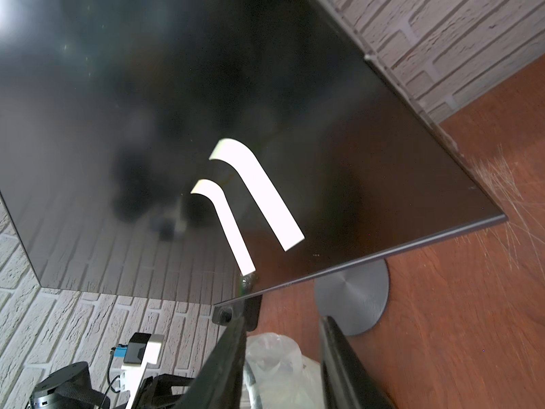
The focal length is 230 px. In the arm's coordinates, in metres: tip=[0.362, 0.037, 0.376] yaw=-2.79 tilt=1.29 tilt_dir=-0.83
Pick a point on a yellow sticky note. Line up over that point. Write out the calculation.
Yellow sticky note: pixel (227, 225)
Spot straight below the gripper: (530, 367)
Error right in the image ~ -0.056 m
Error up in the image ~ 0.071 m
Image right, in the arm's axes = (cos(yaw), sin(yaw)) = (cos(-2.79), sin(-2.79)) = (-0.939, -0.344)
Image up, in the arm's axes = (-sin(yaw), cos(yaw)) = (0.344, -0.939)
Move = error right * image right + error up * image up = -0.056 * (-0.939, -0.344) + 0.071 * (0.344, -0.939) = (0.077, -0.047) m
Target = tip + move = (0.362, 0.037) + (0.077, -0.047) = (0.439, -0.010) m
Length of the move = sqrt(0.077**2 + (-0.047)**2) = 0.090 m
Lined up before the move (within 0.02 m)? 0.090 >= 0.02, so no
